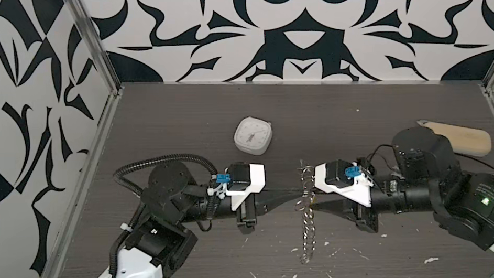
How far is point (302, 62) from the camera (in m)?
1.22
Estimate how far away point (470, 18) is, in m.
1.10
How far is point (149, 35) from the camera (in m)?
1.14
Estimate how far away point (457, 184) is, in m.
0.52
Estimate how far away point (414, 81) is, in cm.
126.9
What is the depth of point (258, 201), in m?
0.59
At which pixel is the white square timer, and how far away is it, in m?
(252, 135), 1.068 m
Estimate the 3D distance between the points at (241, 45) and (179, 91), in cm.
25.9
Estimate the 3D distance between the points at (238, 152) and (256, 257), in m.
0.29
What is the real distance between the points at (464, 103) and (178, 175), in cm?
98.7
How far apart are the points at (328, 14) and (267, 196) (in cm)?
65.9
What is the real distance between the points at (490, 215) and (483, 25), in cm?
82.5
